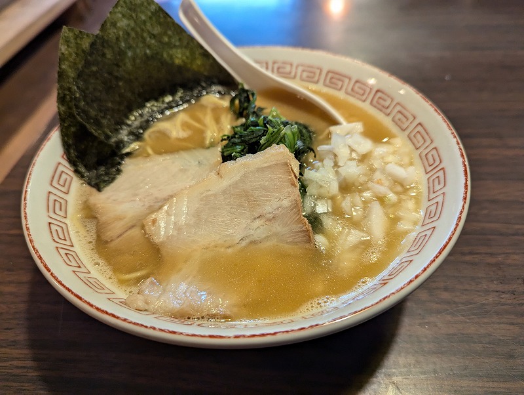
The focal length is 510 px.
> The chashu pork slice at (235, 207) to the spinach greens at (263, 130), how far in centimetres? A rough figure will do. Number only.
6
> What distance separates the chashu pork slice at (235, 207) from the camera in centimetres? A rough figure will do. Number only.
23
